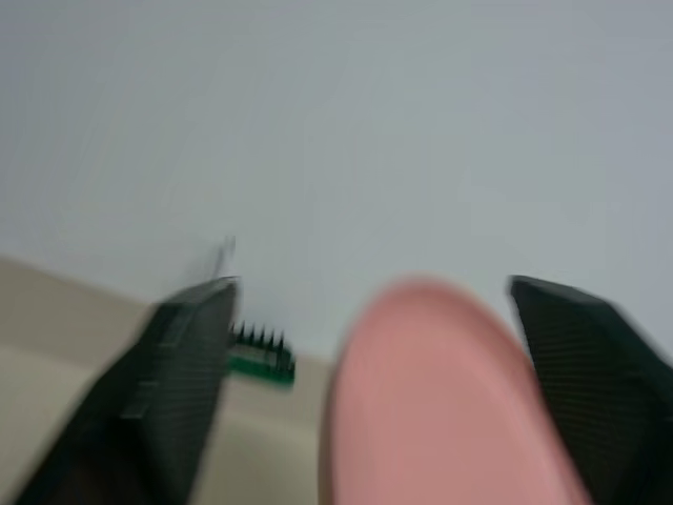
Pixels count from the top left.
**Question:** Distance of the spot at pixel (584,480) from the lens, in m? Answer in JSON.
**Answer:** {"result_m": 0.076}

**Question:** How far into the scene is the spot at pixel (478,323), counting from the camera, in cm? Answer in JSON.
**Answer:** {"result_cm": 24.8}

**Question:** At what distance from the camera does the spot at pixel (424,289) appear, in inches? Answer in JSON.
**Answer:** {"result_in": 8.8}

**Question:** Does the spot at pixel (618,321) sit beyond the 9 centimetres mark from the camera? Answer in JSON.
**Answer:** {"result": false}

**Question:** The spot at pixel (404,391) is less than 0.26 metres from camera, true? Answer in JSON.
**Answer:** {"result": true}

